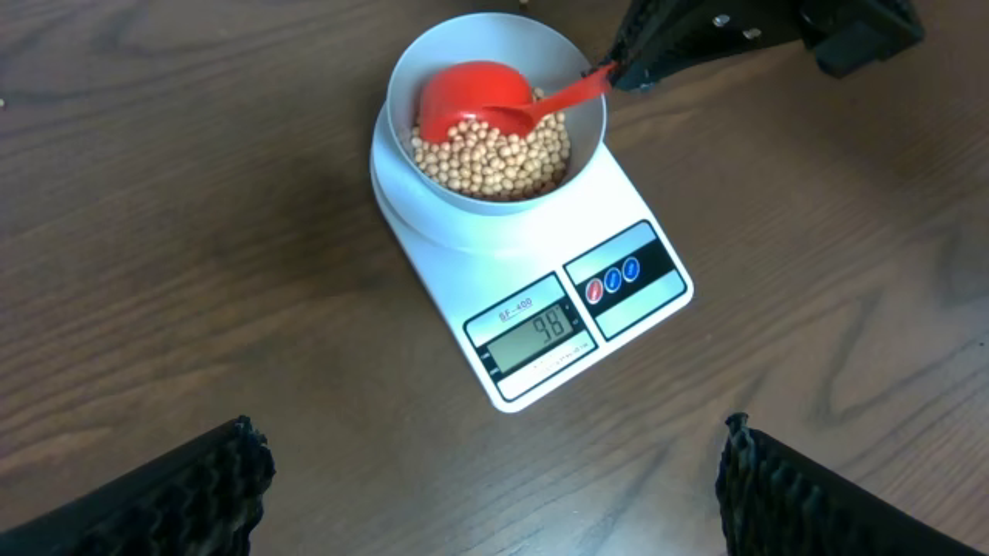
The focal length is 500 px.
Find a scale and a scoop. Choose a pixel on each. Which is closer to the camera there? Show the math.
Scale: at (553, 278), depth ~ 31.2 cm
Scoop: at (479, 90), depth ~ 25.1 cm
Depths: 25.1 < 31.2
Answer: scoop
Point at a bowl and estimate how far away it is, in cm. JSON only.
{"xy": [499, 37], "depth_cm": 29.6}
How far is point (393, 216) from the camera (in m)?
0.313
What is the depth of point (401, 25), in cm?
37.6
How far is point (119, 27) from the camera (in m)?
0.353
